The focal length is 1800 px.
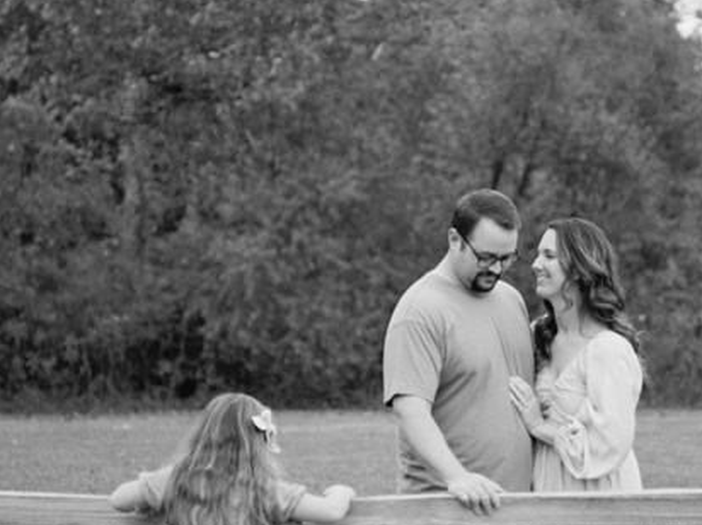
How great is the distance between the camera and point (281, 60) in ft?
92.7

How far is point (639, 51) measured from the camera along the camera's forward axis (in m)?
34.2

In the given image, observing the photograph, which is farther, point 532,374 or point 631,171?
point 631,171

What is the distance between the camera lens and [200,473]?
582 centimetres

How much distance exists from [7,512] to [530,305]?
23928 mm

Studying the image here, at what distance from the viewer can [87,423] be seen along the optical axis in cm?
2396

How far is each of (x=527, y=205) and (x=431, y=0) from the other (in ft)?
13.6

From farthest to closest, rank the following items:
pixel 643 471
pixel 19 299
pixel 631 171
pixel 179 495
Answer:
pixel 631 171, pixel 19 299, pixel 643 471, pixel 179 495

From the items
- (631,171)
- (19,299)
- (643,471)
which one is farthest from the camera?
(631,171)

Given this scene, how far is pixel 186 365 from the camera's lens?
28587 mm

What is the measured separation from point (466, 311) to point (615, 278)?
599mm

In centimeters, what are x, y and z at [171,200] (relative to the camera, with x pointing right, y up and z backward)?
(-289, 101, -2924)

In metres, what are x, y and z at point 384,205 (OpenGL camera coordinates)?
(0.56, 0.96, -30.23)

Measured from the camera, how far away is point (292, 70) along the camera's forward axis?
2846cm

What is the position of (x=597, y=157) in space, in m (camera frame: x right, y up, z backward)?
(4.43, 1.88, -32.14)

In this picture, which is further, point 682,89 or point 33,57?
point 682,89

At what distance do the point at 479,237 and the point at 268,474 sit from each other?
43.5 inches

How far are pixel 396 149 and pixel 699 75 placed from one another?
8.31 m

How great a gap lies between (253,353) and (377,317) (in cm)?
212

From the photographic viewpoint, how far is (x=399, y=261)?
30313 millimetres

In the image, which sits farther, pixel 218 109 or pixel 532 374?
pixel 218 109

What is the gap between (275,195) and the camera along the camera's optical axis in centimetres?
2876

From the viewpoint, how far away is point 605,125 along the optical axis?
104 feet
